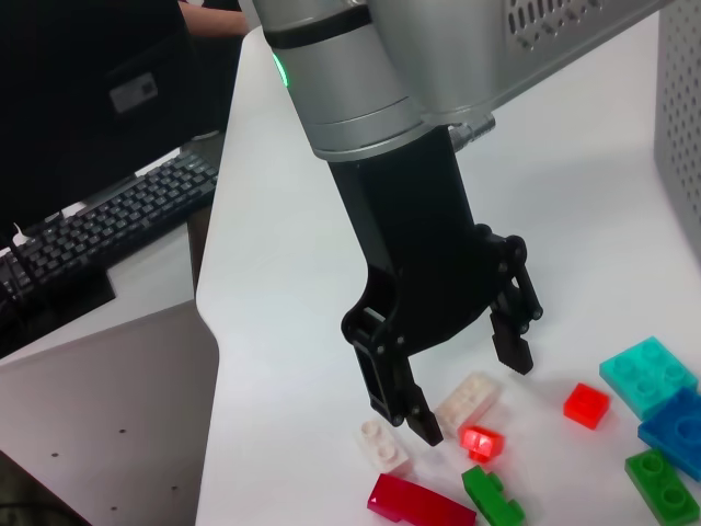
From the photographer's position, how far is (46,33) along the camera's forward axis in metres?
0.66

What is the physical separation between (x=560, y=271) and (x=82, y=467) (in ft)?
2.52

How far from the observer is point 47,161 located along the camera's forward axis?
2.442ft

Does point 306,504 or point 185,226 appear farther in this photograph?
point 185,226

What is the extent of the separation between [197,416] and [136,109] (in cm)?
39.5

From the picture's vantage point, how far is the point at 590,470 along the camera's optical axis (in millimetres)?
299

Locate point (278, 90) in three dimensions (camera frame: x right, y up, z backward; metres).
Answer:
(-0.073, 0.164, -0.617)

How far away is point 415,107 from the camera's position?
0.21 metres

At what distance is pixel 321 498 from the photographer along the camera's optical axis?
0.32 meters

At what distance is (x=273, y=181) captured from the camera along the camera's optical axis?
52.1cm

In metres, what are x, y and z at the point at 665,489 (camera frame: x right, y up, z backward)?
(0.126, -0.091, -0.274)

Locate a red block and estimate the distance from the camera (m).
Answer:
(482, 443), 0.311 m

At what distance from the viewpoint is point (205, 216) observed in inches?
33.99

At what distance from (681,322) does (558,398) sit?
7.5 centimetres

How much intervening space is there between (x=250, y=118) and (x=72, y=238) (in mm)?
403

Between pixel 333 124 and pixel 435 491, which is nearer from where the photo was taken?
pixel 333 124

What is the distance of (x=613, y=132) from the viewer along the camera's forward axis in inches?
17.83

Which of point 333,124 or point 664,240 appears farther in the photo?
point 664,240
